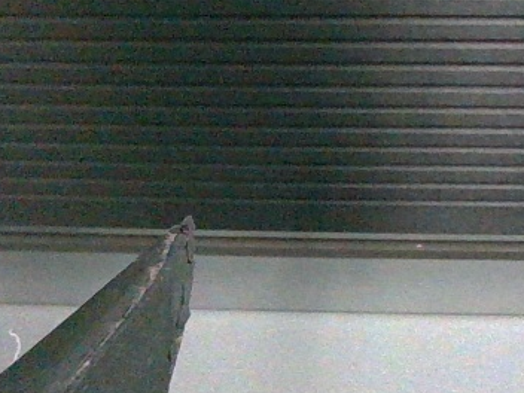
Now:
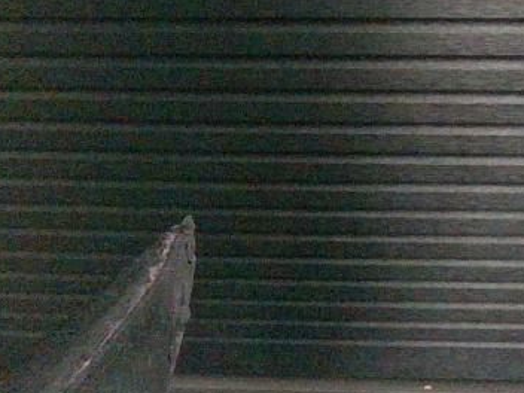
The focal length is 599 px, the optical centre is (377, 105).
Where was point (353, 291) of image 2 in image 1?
[360, 161]
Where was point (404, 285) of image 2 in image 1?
[398, 156]
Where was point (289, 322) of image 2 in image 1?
[311, 188]
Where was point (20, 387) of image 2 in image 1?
on the gripper
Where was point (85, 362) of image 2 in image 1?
on the gripper
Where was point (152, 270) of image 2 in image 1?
on the gripper
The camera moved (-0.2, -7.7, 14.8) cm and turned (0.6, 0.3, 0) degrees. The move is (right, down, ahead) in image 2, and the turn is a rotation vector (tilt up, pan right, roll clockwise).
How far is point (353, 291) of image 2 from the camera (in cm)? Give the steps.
Same point in image 1: (360, 161)
Lens distortion: small
With the camera's turn undone = (360, 161) rotated by (-0.6, -0.3, 0) degrees = (357, 167)
Disparity in y = 167 - 291 = -124 px
Pixels from centre = 167 - 105 = 62 px
Depth = (focal length * move down - pixels from centre * move ahead) / disparity = (599 * (-7.7) - 62 * 14.8) / (-124) = (-4612.3 - 917.6) / (-124) = -5529.9 / (-124) = 44.6 cm
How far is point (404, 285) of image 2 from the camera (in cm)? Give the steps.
Same point in image 1: (398, 156)
Lens distortion: small
With the camera's turn undone = (398, 156) rotated by (-0.6, -0.3, 0) degrees = (395, 162)
Disparity in y = 162 - 285 = -123 px
Pixels from centre = 162 - 105 = 57 px
Depth = (focal length * move down - pixels from centre * move ahead) / disparity = (599 * (-7.7) - 57 * 14.8) / (-123) = (-4612.3 - 843.6) / (-123) = -5455.9 / (-123) = 44.4 cm
